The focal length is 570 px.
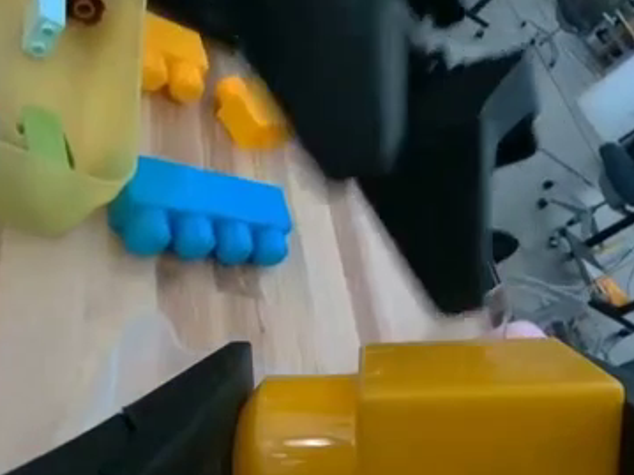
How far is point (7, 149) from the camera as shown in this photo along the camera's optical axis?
271 mm

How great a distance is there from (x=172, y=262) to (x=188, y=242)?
0.021m

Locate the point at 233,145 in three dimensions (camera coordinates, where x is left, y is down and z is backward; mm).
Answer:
(69, -77, -493)

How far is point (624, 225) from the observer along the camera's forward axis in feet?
11.541

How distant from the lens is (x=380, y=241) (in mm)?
568

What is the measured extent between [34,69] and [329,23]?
0.369 meters

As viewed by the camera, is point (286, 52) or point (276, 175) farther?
point (276, 175)

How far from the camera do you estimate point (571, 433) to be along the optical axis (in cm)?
7.8

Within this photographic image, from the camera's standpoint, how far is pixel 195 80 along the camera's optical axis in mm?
463

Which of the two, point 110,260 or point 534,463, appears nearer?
point 534,463

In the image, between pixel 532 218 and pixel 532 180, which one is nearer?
pixel 532 218

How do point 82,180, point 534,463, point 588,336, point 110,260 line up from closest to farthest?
point 534,463, point 82,180, point 110,260, point 588,336

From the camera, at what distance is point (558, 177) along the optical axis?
408.2cm

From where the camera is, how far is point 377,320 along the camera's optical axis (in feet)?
1.618

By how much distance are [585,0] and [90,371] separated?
6.452m

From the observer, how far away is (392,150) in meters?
0.082

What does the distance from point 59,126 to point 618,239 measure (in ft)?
12.751

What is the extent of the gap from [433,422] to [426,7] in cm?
11.9

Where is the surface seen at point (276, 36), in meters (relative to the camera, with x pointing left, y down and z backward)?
(0.006, -0.031, -0.090)

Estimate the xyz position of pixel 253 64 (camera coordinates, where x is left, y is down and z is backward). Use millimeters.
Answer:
(10, -27, -91)

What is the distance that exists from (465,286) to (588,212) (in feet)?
13.598

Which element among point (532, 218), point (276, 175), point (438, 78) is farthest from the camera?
point (532, 218)

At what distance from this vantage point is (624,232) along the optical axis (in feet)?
11.812
